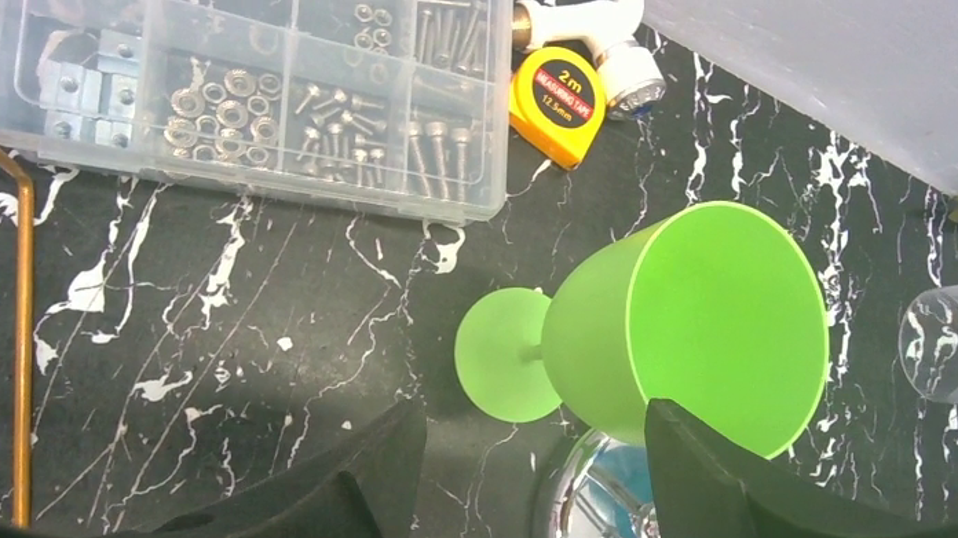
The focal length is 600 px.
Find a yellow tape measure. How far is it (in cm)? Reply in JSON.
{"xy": [555, 103], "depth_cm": 33.4}
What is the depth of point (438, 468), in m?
0.309
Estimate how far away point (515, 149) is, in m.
0.343
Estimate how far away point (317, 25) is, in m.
0.264
